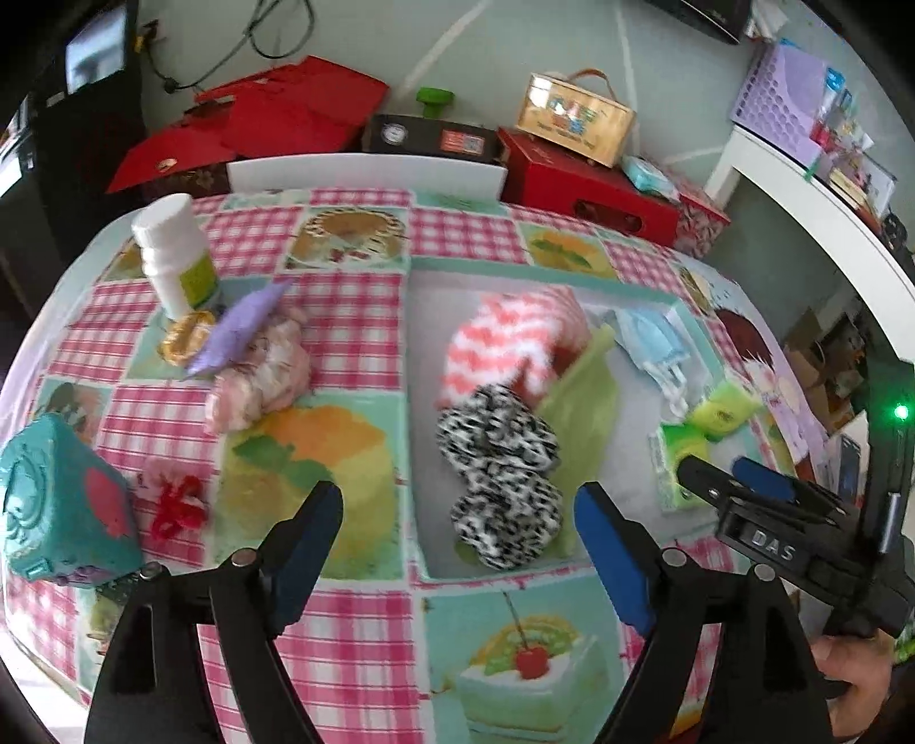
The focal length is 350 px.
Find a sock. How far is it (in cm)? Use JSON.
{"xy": [504, 344], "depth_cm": 20.7}
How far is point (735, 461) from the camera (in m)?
0.199
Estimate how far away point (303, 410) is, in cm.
20.8
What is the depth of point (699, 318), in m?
0.363
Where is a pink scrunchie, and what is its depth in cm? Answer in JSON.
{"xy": [263, 372], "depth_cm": 19.2}
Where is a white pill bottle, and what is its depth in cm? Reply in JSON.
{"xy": [175, 252], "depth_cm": 17.7}
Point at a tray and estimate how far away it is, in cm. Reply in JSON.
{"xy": [421, 401], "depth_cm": 22.3}
